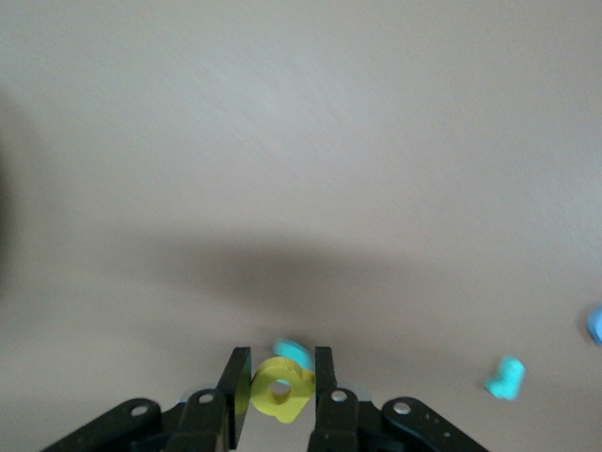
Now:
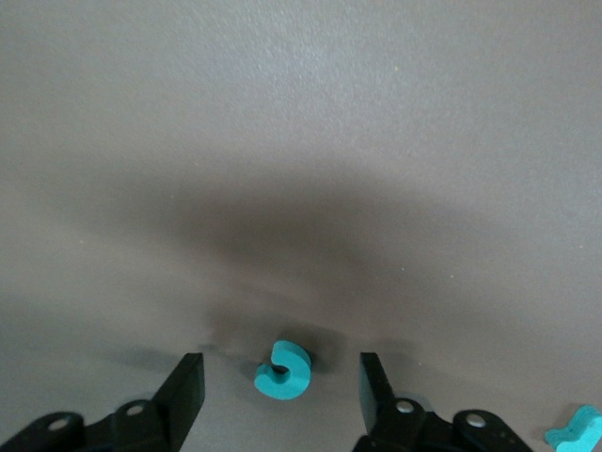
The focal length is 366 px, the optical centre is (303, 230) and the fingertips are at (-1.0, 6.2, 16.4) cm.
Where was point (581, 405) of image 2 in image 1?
[503, 355]
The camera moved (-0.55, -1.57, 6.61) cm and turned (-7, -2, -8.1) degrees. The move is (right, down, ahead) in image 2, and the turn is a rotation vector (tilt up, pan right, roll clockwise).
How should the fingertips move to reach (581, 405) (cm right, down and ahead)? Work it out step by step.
Same point in image 1: (503, 355)
Lens distortion: small
With the camera's turn undone = (503, 355) rotated by (7, 2, 8.1) degrees = (496, 336)
Shift in x = 496 - 581 = -85 px
Pixels from centre = 496 - 303 = 193 px
Depth = (focal length × move right - pixels from centre × move ahead) / shift = (366 × (-0.55) - 193 × 6.61) / (-85) = (-201.3 - 1275.73) / (-85) = -1477.03 / (-85) = 17.4 cm
Right of the camera = (x - centre x) × depth / focal length = (581 - 303) × 17.4 / 366 = 13.2 cm
Down from the camera = (y - centre y) × depth / focal length = (405 - 230) × 17.4 / 366 = 8.3 cm
From the fingertips = (right, down, depth) - fingertips = (13.2, 8.3, 17.4) - (-1.0, 6.2, 16.4) = (14.2, 2.1, 1.0) cm
If I closed now, would that point be between the fingertips? no
